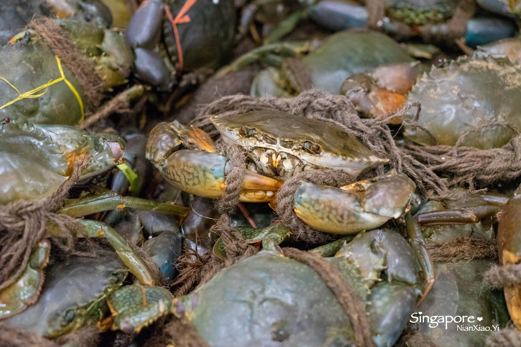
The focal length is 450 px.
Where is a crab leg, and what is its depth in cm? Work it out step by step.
Pixel: (116, 203)
Edge pixels: (58, 211), (188, 209)
Size in pixels = √((188 − 58)² + (211 − 209)²) = 130 px
Actual size ≈ 9.2 cm
Depth = focal length × actual size ÷ size in pixels = 450 × 9.2 ÷ 130 = 31.8 cm
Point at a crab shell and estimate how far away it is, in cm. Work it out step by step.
Pixel: (294, 142)
Edge pixels: (214, 125), (387, 161)
Size in pixels = √((387 − 214)² + (161 − 125)²) = 177 px
Actual size ≈ 13.0 cm
Depth = focal length × actual size ÷ size in pixels = 450 × 13.0 ÷ 177 = 33.1 cm
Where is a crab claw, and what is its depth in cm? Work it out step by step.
Pixel: (213, 176)
Edge pixels: (159, 166), (276, 191)
Size in pixels = √((276 − 159)² + (191 − 166)²) = 120 px
Actual size ≈ 8.4 cm
Depth = focal length × actual size ÷ size in pixels = 450 × 8.4 ÷ 120 = 31.5 cm
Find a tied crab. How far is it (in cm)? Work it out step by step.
Pixel: (280, 163)
Edge pixels: (149, 138), (411, 196)
Size in pixels = √((411 − 149)² + (196 − 138)²) = 268 px
Actual size ≈ 19.2 cm
Depth = focal length × actual size ÷ size in pixels = 450 × 19.2 ÷ 268 = 32.2 cm
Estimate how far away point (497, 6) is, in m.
0.468
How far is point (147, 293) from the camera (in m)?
0.280
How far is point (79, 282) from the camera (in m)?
0.286
